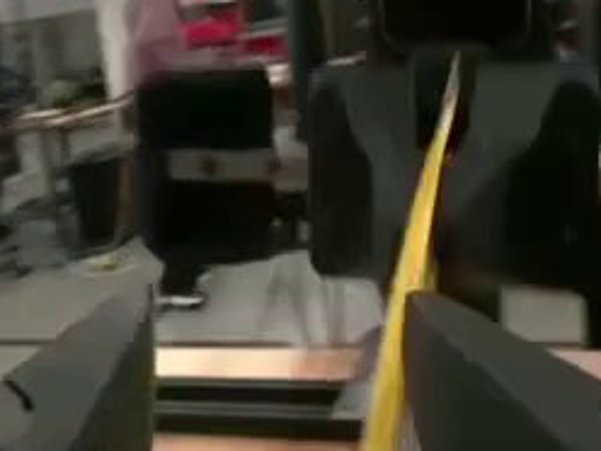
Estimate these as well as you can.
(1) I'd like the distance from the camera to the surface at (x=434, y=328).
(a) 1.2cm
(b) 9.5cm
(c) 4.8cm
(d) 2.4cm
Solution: b
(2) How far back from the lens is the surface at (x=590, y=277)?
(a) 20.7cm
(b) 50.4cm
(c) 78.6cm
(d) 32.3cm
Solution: a
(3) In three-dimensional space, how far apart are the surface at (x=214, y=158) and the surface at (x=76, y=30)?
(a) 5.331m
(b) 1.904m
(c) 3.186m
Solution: a
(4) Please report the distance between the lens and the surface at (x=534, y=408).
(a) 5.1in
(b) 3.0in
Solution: b
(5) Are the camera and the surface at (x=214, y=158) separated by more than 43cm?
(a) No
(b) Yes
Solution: a
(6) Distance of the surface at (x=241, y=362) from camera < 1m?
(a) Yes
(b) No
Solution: a
